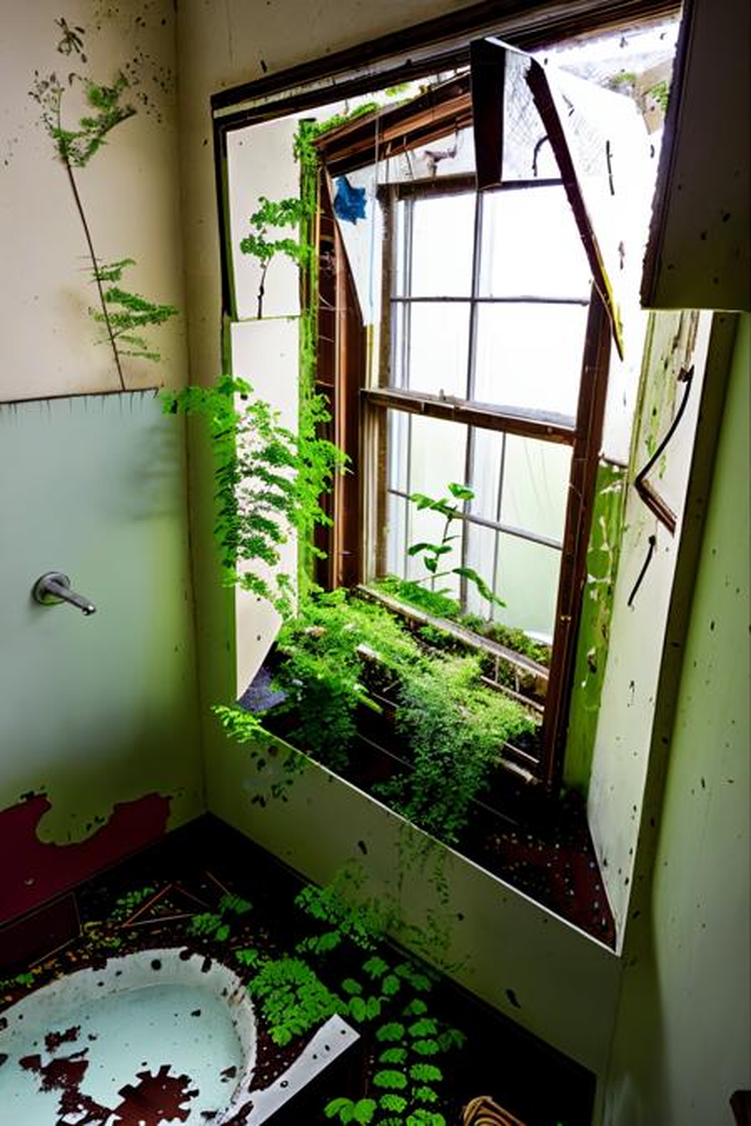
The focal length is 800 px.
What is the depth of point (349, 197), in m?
2.21
